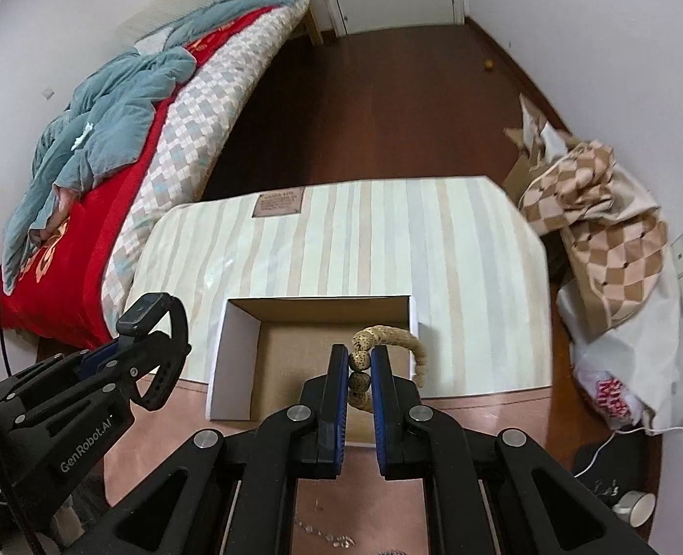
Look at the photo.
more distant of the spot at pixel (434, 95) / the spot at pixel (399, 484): The spot at pixel (434, 95).
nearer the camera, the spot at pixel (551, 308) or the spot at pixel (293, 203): The spot at pixel (293, 203).
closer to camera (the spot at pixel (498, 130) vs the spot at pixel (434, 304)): The spot at pixel (434, 304).
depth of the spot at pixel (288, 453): 6.2cm.
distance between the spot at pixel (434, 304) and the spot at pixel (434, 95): 122.4cm.
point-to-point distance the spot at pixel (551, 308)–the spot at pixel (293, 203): 68.8cm.
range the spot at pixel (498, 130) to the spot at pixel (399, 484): 120.3cm.
